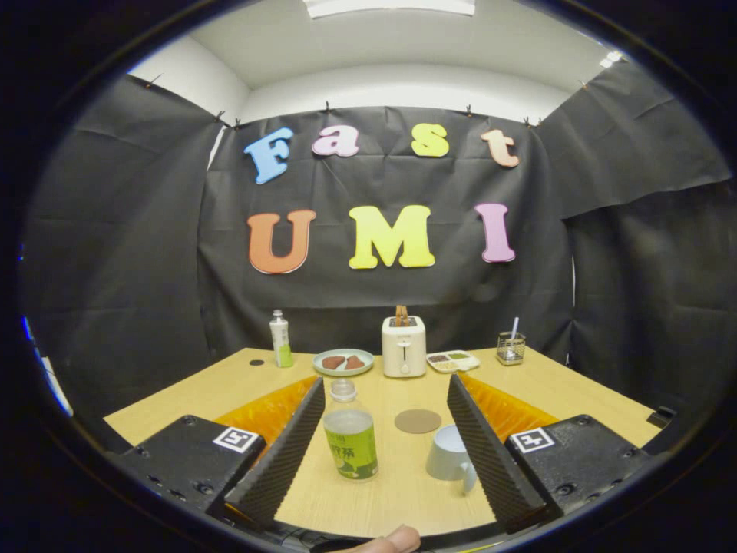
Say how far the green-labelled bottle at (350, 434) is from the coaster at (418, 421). Approximately 25.3 centimeters.
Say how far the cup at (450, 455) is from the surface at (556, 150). Approximately 147.7 centimeters.
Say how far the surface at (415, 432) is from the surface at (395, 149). Approximately 120.4 centimeters.
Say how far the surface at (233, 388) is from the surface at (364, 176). Approximately 103.3 centimeters.
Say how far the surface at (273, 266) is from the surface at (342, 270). Approximately 28.9 centimeters.
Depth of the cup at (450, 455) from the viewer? I'd say 20.9 centimeters.
